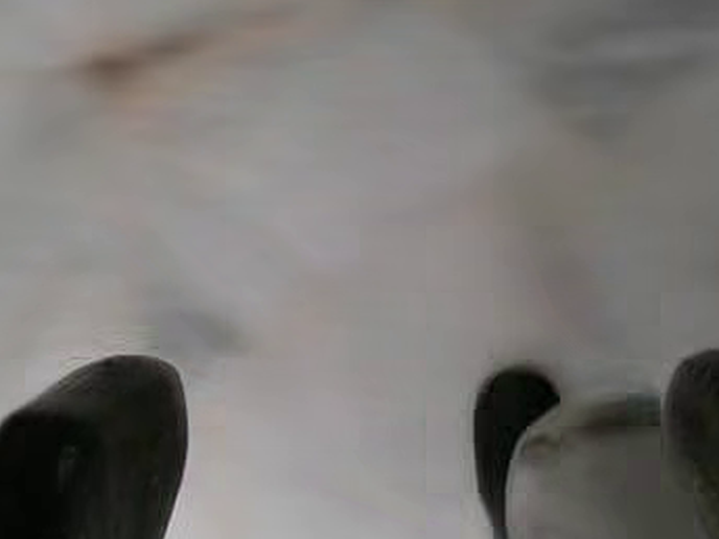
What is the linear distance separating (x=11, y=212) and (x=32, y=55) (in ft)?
0.46

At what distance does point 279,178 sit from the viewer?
715mm

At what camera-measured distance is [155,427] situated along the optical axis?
92 mm

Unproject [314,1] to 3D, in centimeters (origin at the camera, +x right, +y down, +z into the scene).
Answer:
(-3.9, -22.7, 73.1)

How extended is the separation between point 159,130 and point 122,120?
3.6cm

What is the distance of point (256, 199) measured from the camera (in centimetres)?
71.6

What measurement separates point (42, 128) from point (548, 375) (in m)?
0.49

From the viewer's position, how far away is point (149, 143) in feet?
2.42

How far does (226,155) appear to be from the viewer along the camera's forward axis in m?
0.72

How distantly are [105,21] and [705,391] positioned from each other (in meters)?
0.75

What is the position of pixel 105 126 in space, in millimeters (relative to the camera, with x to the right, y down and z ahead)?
(-222, -124, 746)

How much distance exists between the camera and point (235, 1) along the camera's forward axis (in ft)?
2.43

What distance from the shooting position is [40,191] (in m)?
0.75

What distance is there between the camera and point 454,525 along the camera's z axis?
1.989ft

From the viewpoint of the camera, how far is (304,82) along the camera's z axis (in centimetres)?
72.4

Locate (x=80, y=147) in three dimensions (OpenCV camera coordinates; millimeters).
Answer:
(-245, -107, 748)
